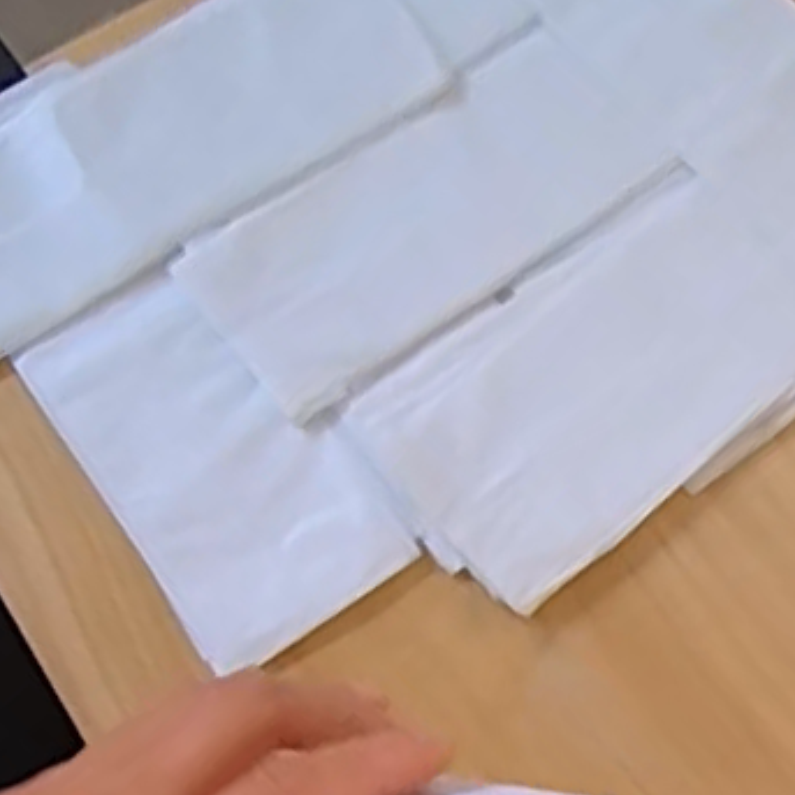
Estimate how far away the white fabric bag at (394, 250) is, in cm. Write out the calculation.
Opposite edges: (234, 349), (603, 94)
True size ≈ 17.8 cm
Size in pixels = √((603 − 234)² + (349 − 94)²) = 449 px
Focal length ≈ 1320 px
Distance = focal length × true size / size in pixels = 1320 × 17.8 / 449 = 52.3 cm
